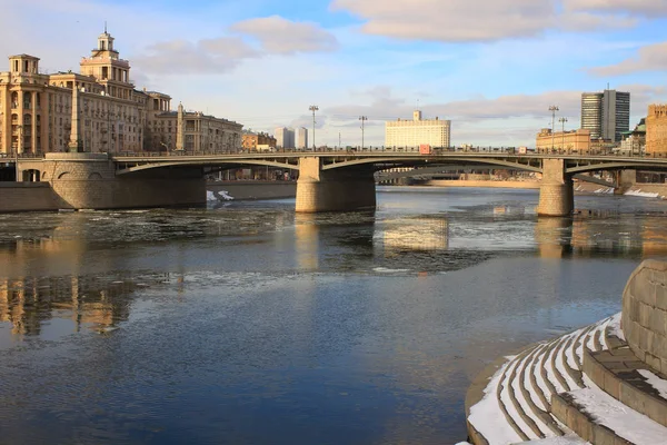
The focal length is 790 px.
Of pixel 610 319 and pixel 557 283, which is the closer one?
pixel 610 319

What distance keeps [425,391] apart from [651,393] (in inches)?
207

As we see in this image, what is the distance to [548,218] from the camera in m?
72.1

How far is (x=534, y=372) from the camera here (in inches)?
619

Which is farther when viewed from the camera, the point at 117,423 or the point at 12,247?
the point at 12,247

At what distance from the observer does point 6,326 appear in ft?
74.6

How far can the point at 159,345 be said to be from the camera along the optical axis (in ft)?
67.3

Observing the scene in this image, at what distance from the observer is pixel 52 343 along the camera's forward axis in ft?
67.8

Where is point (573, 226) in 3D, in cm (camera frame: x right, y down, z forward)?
(1879, 31, 6219)

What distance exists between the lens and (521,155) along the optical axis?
74.6m

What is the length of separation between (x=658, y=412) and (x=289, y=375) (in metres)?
8.41

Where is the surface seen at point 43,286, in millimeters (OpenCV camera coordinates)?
(-11104, 2451, 30406)

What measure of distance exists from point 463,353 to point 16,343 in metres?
11.5

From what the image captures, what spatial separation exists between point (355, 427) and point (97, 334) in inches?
396

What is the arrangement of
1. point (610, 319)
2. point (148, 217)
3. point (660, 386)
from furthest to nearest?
1. point (148, 217)
2. point (610, 319)
3. point (660, 386)

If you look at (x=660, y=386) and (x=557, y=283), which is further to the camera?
(x=557, y=283)

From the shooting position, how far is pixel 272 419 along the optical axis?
1491 centimetres

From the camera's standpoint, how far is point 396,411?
601 inches

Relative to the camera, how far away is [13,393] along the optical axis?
53.4 ft

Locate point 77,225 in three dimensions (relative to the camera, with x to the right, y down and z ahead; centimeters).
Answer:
(-2016, 22, 6238)

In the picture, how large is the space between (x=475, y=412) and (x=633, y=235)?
43563mm

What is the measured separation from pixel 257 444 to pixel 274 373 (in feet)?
14.0

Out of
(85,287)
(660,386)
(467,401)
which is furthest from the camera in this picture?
(85,287)
